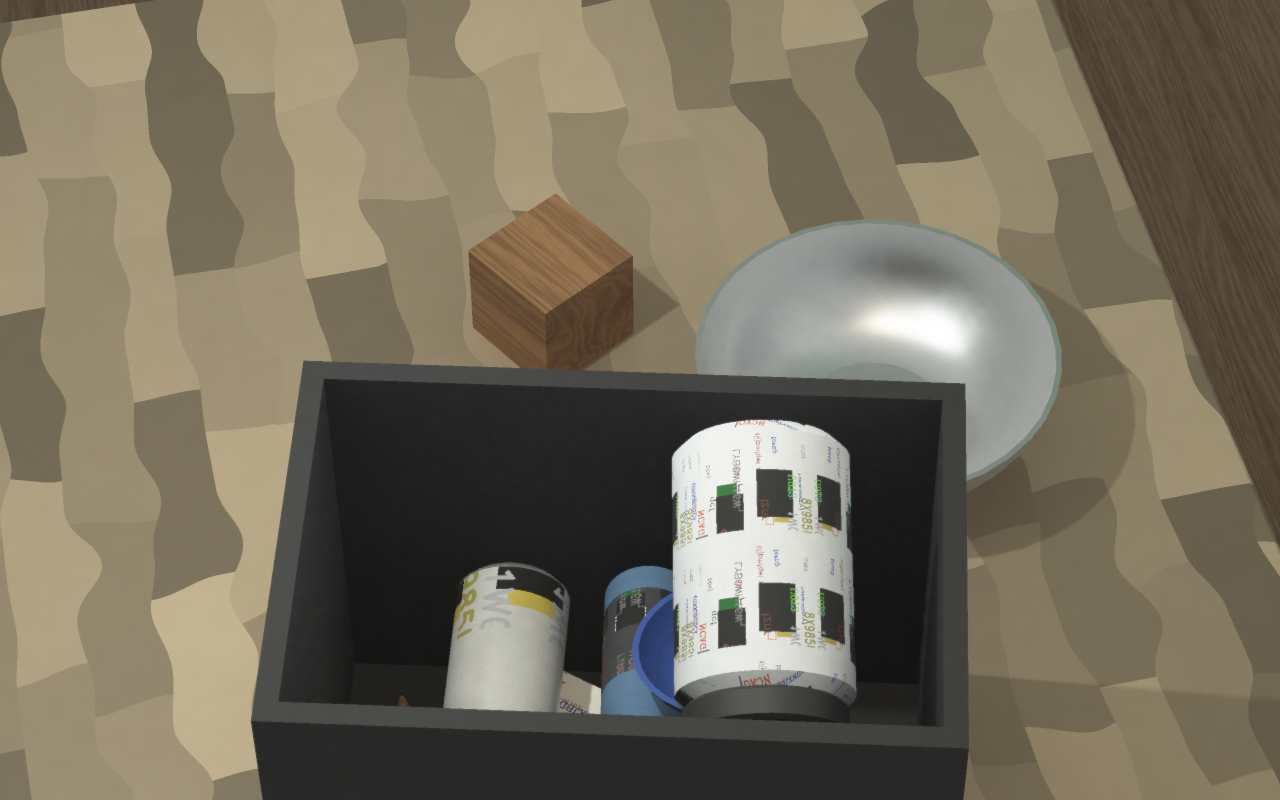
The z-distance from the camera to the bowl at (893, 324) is 1.94 m.
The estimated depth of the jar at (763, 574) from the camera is 1.55 m.
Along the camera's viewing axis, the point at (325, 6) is 2.12 m out.
